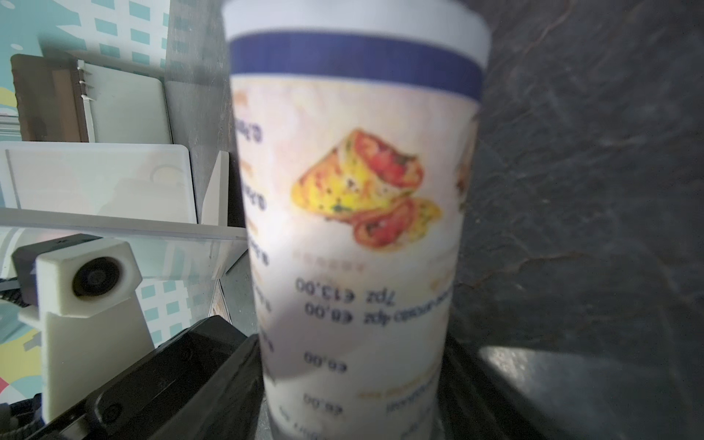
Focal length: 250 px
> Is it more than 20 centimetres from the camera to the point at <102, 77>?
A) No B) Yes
B)
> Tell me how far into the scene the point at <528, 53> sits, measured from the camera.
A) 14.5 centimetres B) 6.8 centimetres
B)
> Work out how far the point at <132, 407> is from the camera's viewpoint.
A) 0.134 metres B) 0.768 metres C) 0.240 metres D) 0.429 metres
A)
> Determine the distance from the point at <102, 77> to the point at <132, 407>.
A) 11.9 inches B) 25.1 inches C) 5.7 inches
B)
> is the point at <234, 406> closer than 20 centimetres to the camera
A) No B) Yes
B)
